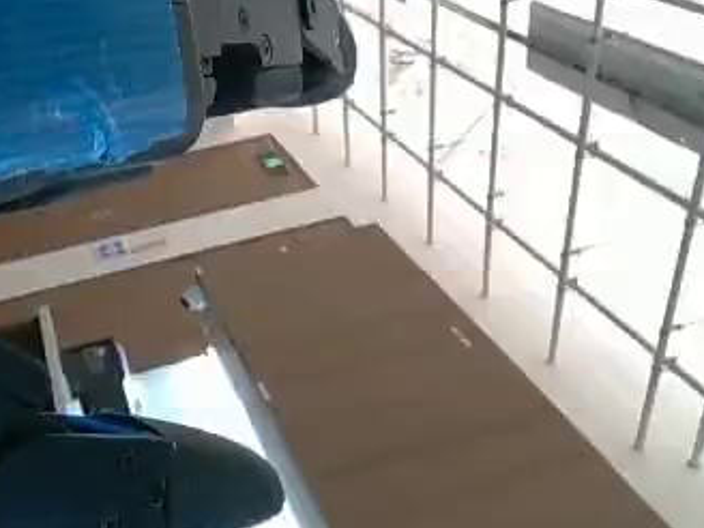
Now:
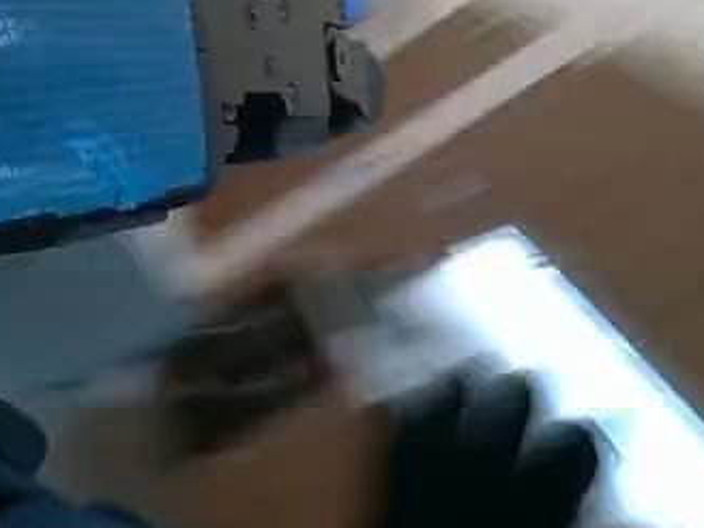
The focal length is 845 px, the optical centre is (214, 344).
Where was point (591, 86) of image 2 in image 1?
[328, 249]
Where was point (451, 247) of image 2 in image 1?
[174, 352]
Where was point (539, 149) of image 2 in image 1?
[272, 288]
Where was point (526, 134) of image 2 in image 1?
[265, 271]
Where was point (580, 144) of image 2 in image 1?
[307, 296]
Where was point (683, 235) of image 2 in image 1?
[369, 401]
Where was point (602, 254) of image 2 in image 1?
[300, 398]
